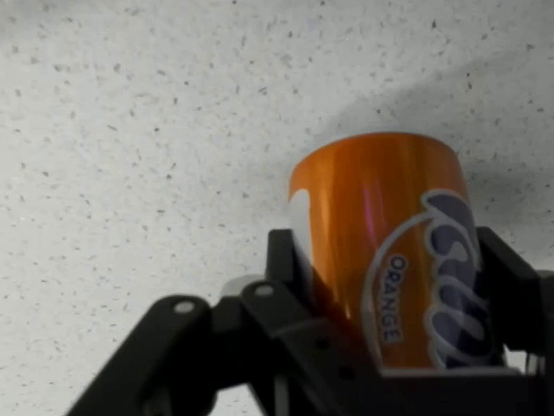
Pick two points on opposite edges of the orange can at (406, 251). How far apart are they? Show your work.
Physical span: about 4.9 cm
Opposite edges: (302, 263), (478, 243)
Span in pixels = sqrt((478 - 302)^2 + (263 - 243)^2) = 177 px
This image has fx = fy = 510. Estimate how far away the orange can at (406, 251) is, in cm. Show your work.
Distance from the camera = focal length * physical span / span in pixels = 510 * 4.9 / 177 = 14.1 cm
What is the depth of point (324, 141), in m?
0.21
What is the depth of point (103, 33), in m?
0.18
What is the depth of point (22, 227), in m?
0.23
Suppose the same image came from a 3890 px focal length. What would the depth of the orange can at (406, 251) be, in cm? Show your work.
Distance from the camera = focal length * physical span / span in pixels = 3890 * 4.9 / 177 = 107.7 cm
